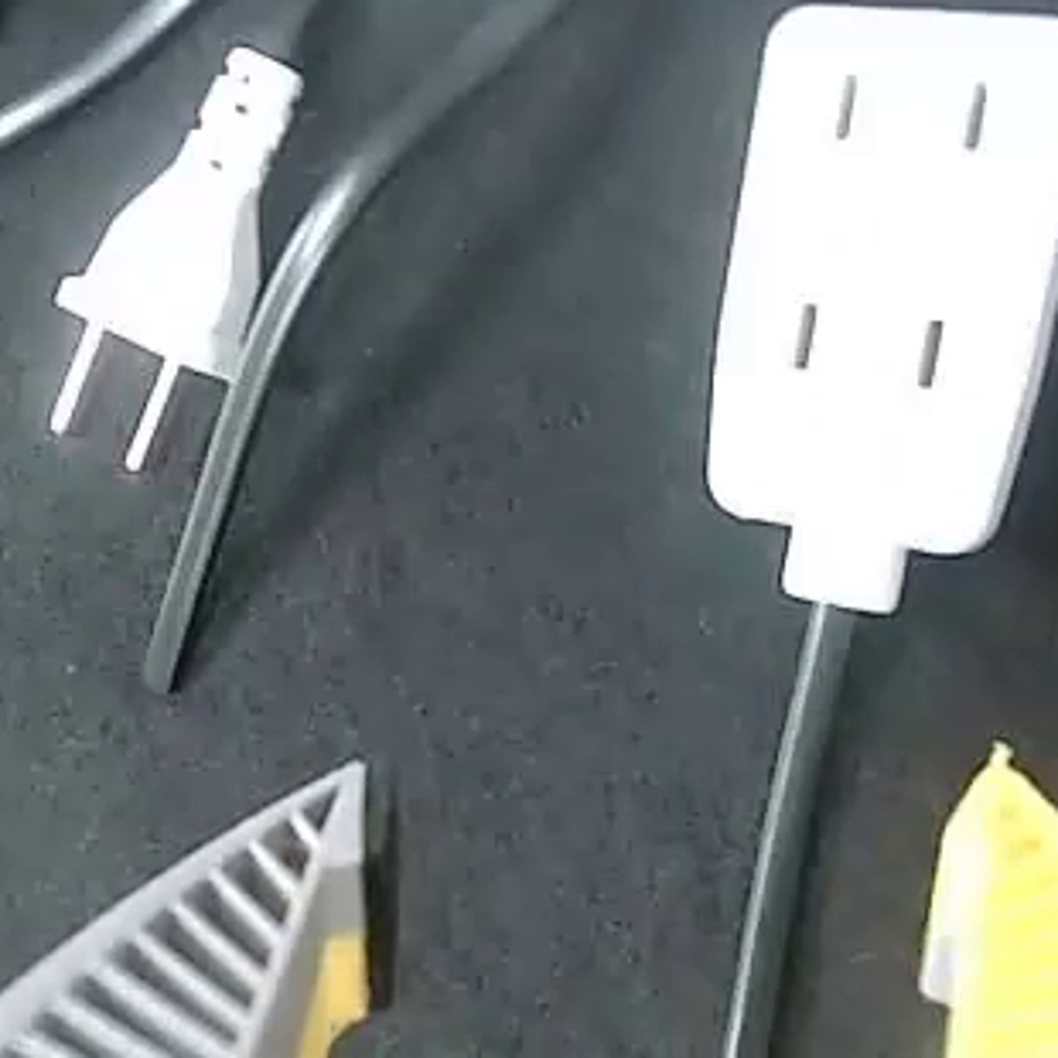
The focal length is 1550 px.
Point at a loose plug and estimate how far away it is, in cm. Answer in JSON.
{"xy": [172, 305], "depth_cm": 18.9}
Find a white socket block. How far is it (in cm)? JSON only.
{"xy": [899, 271], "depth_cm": 15.0}
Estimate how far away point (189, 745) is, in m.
0.198
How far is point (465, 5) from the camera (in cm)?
18.7
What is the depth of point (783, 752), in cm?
16.7
